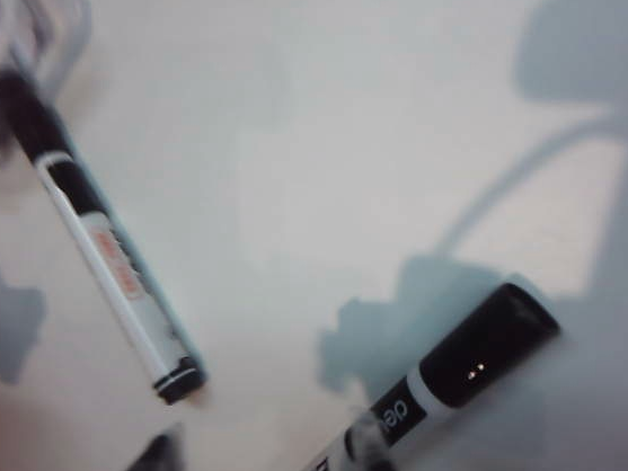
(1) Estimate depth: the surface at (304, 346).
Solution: It's about 167mm away.
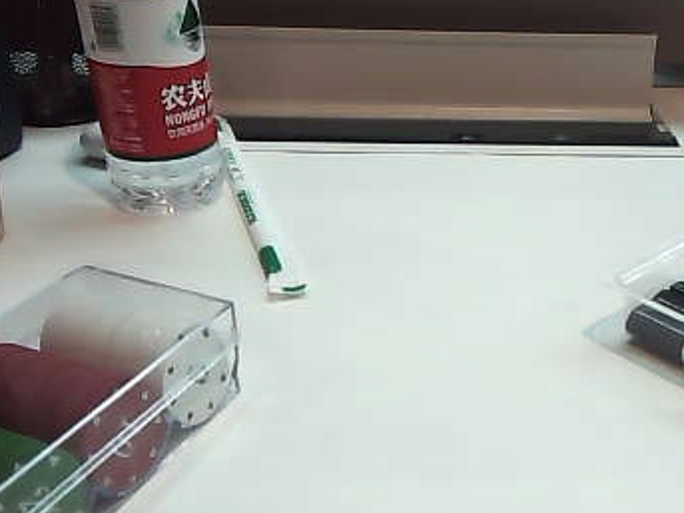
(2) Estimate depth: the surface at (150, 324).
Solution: It's about 356mm away.
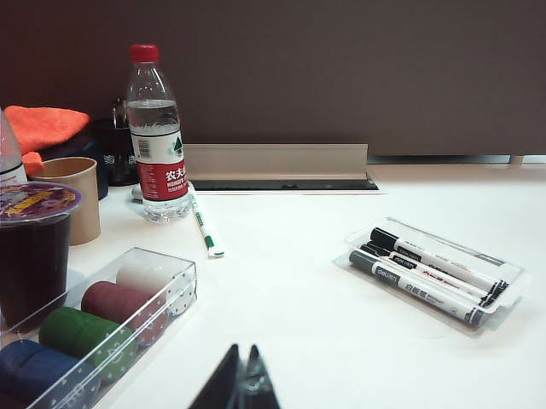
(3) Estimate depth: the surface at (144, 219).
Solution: It's about 548mm away.
